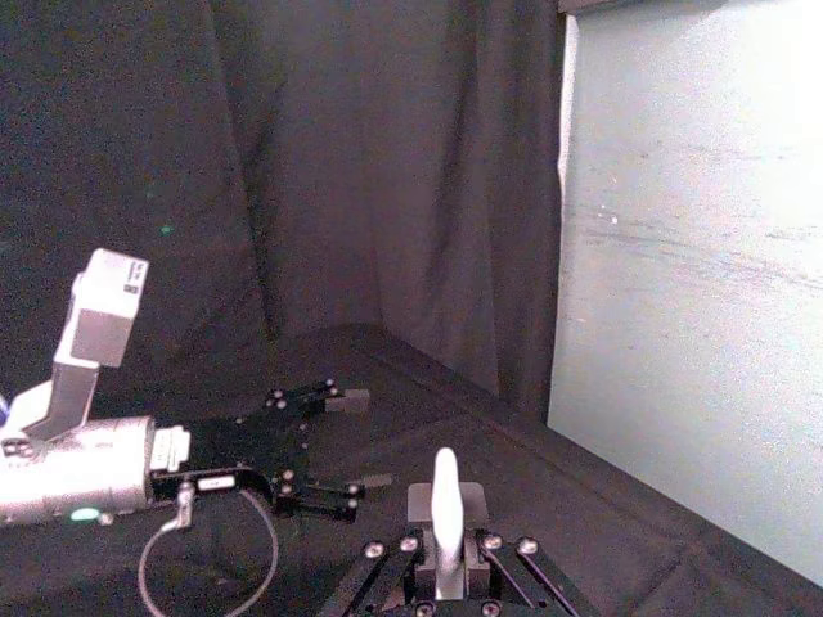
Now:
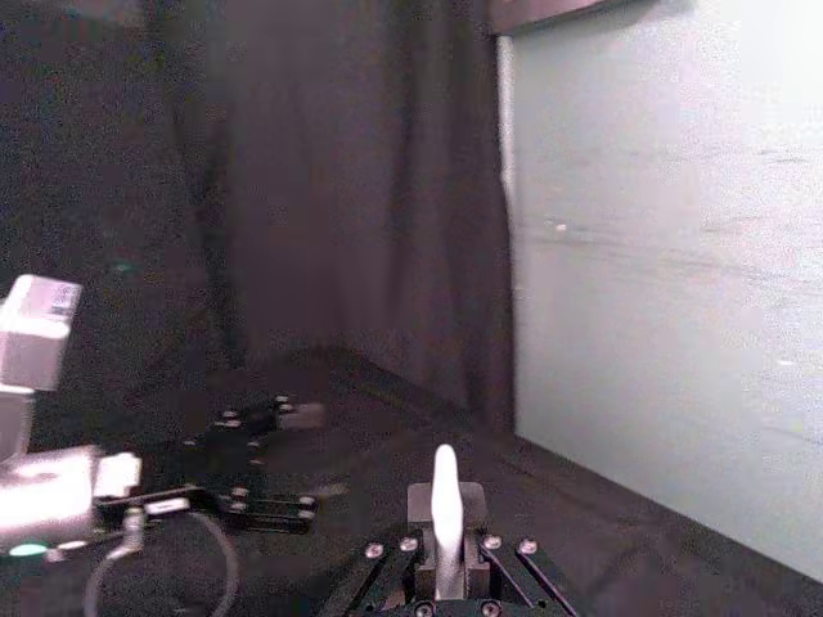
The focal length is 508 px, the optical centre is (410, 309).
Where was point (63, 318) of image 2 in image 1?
[134, 296]
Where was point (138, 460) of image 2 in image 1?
[188, 435]
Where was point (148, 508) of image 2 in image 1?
[199, 484]
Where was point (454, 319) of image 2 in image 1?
[493, 306]
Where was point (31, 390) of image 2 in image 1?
[98, 365]
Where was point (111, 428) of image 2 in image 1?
[155, 394]
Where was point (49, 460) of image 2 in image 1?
[108, 430]
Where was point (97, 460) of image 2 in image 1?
[151, 433]
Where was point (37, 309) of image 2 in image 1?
[111, 287]
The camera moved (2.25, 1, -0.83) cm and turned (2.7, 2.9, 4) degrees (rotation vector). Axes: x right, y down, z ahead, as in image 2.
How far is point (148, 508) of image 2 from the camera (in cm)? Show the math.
Same point in image 1: (199, 484)
Lens distortion: small
Without the rotation = (199, 484) rotated by (-2.7, -2.9, -4) degrees = (178, 531)
Disparity in x = 178 − 148 = 30 px
Pixels from centre = 178 − 410 = -232 px
Depth = (focal length × move right − pixels from centre × move ahead) ÷ disparity = (508 × 2.25 − (-232) × (-0.83)) ÷ 30 = (1143 − 192.56) ÷ 30 = 950.44 ÷ 30 = 31.7 cm
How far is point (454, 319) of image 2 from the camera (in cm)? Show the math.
Same point in image 1: (493, 306)
Lens distortion: small
Without the rotation = (493, 306) rotated by (-2.7, -2.9, -4) degrees = (467, 325)
Disparity in x = 467 − 454 = 13 px
Pixels from centre = 467 − 410 = 57 px
Depth = (focal length × move right − pixels from centre × move ahead) ÷ disparity = (508 × 2.25 − 57 × (-0.83)) ÷ 13 = (1143 − (-47.31)) ÷ 13 = 1190.31 ÷ 13 = 91.6 cm
